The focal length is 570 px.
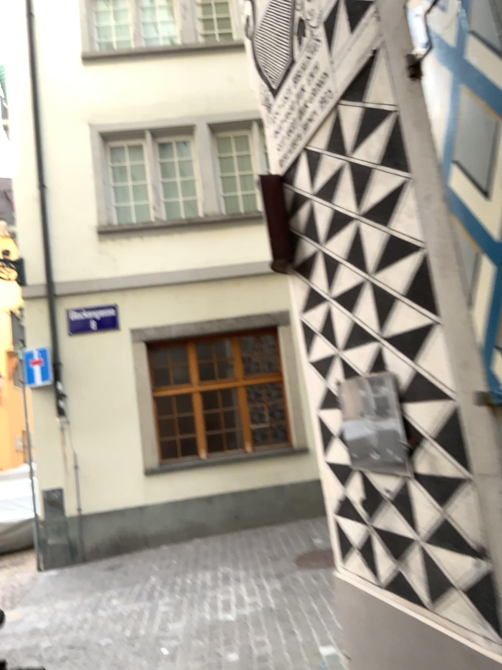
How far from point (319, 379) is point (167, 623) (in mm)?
2911

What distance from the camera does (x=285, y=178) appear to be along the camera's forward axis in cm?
311

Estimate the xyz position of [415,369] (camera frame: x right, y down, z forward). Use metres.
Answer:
(0.61, 0.13, 2.10)

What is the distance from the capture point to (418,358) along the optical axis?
2076mm

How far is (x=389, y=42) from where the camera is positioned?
2.06 meters

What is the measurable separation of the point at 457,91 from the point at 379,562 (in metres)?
1.91

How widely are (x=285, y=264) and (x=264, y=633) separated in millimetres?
2794

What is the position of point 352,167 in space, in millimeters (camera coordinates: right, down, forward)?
(429, -703, 2404)

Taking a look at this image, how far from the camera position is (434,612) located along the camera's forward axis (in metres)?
2.12

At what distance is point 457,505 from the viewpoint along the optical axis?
193 cm

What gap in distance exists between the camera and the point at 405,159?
204 centimetres

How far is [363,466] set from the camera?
2.56 m

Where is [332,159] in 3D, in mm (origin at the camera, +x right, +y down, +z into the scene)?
(367, -794, 2590)

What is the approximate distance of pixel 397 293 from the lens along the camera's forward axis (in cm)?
217

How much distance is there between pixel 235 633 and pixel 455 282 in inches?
138

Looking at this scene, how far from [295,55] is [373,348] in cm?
156

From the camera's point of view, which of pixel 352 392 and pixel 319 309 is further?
pixel 319 309

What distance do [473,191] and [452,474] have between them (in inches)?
37.0

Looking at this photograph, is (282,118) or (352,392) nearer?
(352,392)

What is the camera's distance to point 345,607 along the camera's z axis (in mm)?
2830
